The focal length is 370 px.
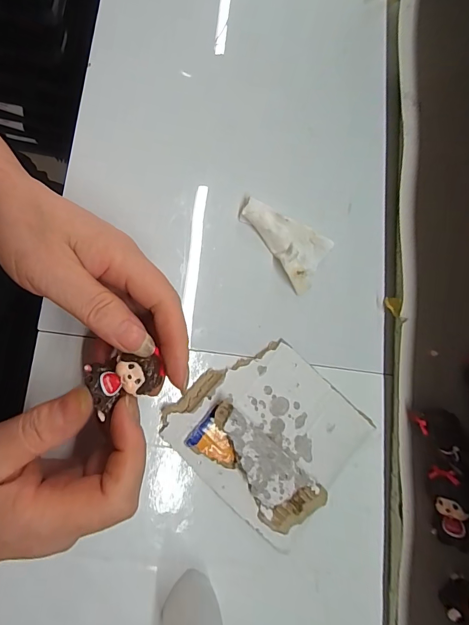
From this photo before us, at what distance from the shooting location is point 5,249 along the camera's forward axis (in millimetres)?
171

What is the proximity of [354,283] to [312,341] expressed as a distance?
5.7 centimetres

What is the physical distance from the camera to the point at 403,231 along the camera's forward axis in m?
0.311

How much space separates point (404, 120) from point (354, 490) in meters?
0.272

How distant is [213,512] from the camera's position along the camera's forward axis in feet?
0.920

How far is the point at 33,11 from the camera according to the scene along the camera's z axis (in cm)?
36.3

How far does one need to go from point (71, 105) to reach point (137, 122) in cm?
20.8

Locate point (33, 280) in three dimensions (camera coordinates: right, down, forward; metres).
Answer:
(-0.102, -0.017, 0.173)

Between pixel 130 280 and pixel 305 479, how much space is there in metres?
0.183

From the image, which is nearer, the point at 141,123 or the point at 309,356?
the point at 309,356

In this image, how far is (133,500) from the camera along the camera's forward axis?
18.4 cm

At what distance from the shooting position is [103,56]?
0.422m

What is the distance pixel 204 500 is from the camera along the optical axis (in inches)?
10.95

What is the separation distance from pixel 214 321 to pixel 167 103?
38.0cm

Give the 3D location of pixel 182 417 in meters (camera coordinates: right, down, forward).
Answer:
(-0.039, 0.065, 0.267)

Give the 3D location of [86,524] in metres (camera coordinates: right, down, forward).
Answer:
(-0.067, 0.089, 0.177)

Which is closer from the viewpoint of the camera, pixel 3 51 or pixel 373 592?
pixel 373 592

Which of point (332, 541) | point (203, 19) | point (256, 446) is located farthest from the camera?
point (203, 19)

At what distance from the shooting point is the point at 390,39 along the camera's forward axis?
289 mm

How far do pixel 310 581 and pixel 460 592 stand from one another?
0.089 metres

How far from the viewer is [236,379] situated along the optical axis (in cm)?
27.8

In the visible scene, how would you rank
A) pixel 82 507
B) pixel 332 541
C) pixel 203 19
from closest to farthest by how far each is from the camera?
1. pixel 82 507
2. pixel 332 541
3. pixel 203 19
